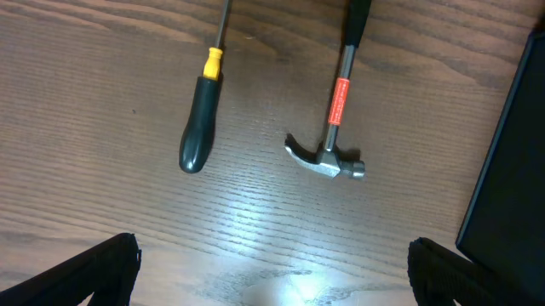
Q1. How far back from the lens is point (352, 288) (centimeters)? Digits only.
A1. 25.4

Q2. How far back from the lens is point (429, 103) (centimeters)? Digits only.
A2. 22.2

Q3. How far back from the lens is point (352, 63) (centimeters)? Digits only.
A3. 21.0

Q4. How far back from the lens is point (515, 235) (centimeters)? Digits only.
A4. 18.8

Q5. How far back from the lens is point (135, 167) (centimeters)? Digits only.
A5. 24.0

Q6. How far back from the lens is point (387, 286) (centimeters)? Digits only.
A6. 25.2

